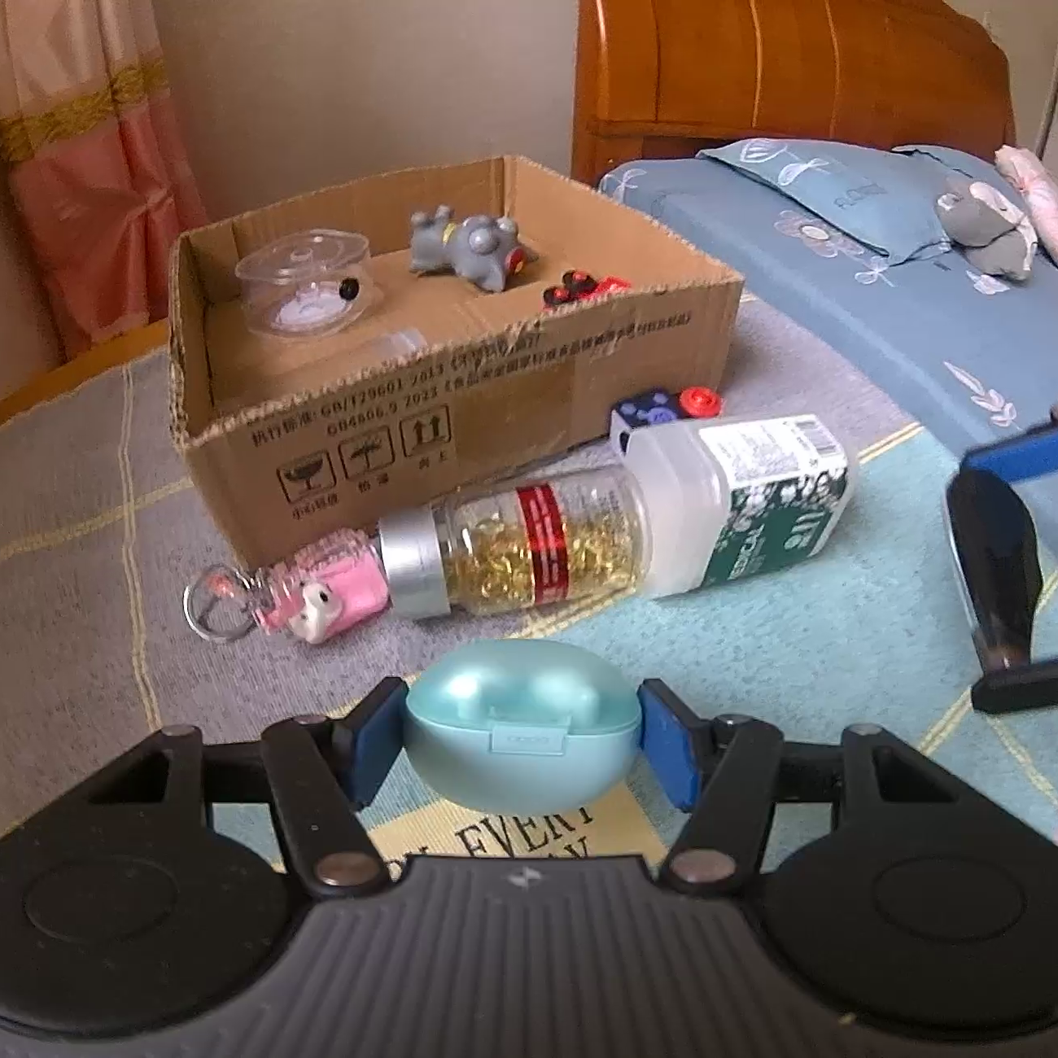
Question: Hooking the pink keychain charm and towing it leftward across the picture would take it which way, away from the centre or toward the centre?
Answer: Away from the centre

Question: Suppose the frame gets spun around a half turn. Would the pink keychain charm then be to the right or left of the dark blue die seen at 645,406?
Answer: Right

